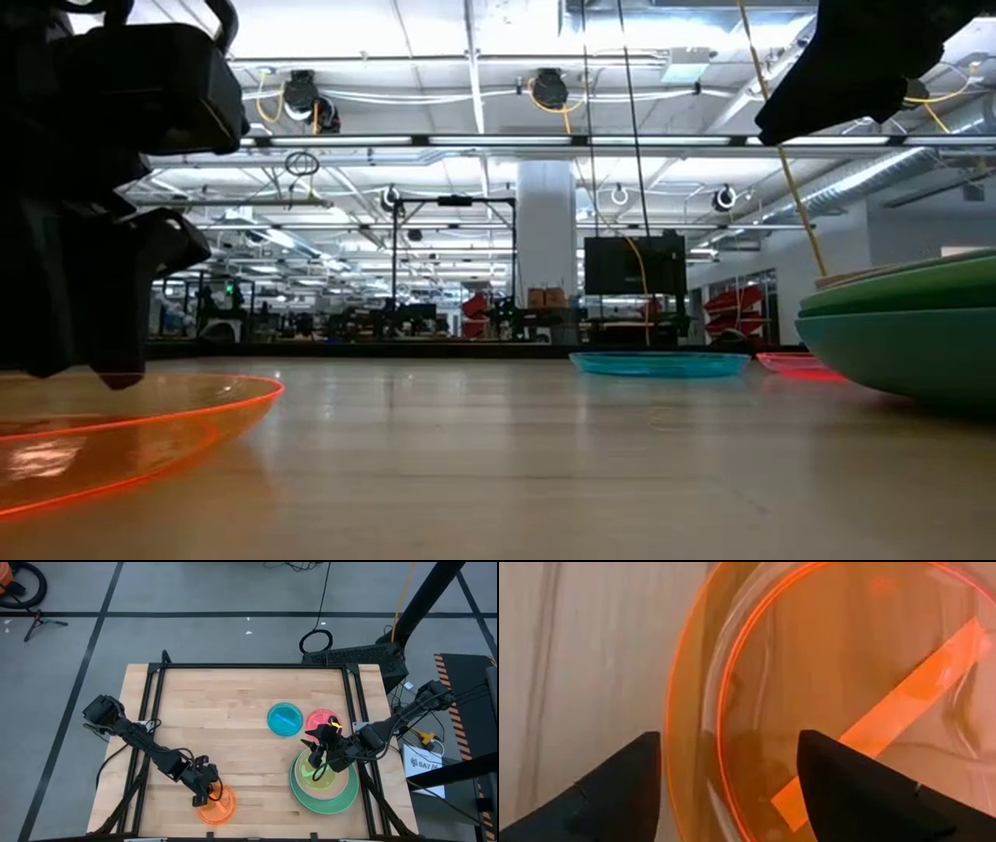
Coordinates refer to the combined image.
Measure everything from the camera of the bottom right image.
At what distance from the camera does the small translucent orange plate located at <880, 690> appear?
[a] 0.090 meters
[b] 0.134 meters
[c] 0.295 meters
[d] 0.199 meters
b
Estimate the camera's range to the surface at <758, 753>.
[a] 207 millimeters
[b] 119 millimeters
b
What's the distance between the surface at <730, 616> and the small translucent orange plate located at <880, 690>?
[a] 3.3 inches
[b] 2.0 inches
b
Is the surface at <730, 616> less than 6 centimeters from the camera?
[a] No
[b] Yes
a
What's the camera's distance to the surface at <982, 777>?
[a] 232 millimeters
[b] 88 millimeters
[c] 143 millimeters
c
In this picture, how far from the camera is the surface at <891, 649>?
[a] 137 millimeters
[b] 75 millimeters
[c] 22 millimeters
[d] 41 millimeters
a
